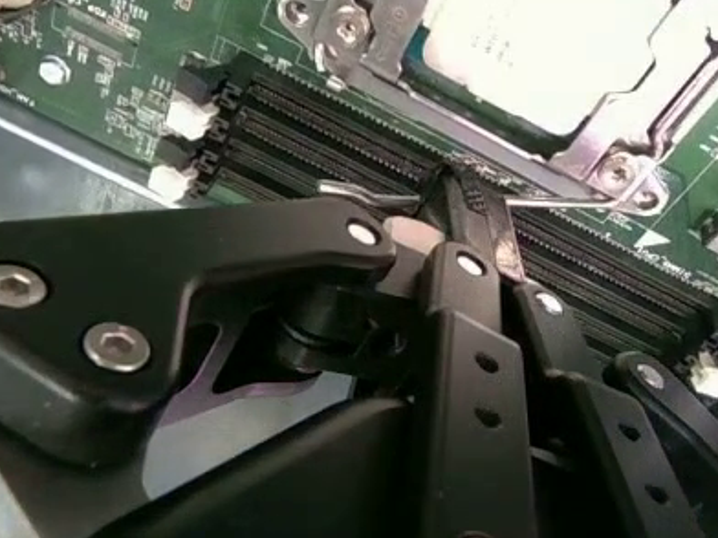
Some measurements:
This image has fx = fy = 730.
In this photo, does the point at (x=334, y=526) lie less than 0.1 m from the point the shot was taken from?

yep

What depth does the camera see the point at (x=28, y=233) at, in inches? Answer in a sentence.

The point at (x=28, y=233) lies at roughly 3.3 in from the camera.

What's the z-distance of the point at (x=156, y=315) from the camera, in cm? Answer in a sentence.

Looking through the camera, the point at (x=156, y=315) is about 8.2 cm away.

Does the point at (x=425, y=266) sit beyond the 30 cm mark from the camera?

nope

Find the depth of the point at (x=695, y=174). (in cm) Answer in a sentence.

From where the picture was taken, the point at (x=695, y=174) is about 16.8 cm away.

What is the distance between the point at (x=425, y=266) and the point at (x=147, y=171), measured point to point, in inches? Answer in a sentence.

A straight line from the point at (x=425, y=266) to the point at (x=147, y=171) would be 4.4 in long.

